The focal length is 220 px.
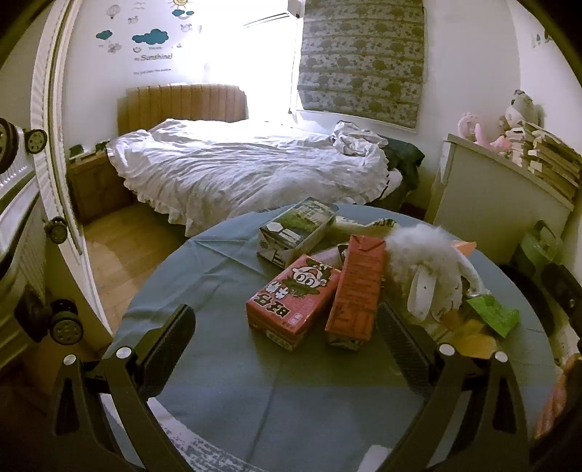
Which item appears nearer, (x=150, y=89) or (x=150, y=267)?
(x=150, y=267)

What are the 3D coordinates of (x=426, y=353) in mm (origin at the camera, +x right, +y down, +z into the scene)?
(50, 40, 61)

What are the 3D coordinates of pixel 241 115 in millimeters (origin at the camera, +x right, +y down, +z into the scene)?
(-545, -1540, 2372)

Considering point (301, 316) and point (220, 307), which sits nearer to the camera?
point (301, 316)

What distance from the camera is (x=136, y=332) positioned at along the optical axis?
15.1 cm

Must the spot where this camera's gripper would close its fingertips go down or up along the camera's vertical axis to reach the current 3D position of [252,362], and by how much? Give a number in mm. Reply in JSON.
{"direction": "down", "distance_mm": 59}

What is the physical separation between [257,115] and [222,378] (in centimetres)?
279.3

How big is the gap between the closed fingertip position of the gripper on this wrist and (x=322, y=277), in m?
0.07

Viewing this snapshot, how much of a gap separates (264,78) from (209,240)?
2616 millimetres

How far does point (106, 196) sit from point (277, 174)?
150.2cm

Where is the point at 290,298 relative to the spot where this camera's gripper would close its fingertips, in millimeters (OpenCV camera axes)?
(3, 10, 45)

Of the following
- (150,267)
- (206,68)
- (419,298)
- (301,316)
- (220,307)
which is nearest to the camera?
(419,298)

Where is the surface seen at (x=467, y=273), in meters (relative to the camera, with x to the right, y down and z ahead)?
(0.194, 0.033, 0.180)

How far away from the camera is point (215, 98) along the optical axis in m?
2.02

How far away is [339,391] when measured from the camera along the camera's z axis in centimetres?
13.7

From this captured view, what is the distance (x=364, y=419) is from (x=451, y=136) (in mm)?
767

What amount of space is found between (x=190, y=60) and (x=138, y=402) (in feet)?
9.00

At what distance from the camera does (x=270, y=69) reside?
1976 millimetres

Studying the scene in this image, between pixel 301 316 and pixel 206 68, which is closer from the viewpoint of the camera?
pixel 301 316

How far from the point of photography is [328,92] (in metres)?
1.73

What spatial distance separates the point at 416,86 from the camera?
1.25 m

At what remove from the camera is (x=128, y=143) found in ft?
4.34

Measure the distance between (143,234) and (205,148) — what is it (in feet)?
2.20

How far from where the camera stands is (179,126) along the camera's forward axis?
1.63m

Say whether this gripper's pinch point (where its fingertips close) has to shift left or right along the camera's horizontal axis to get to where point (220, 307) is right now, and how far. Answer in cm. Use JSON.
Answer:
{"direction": "left", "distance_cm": 6.0}

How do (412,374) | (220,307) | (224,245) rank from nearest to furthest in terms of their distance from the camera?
(412,374) < (220,307) < (224,245)

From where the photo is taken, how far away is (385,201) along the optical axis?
3.310 feet
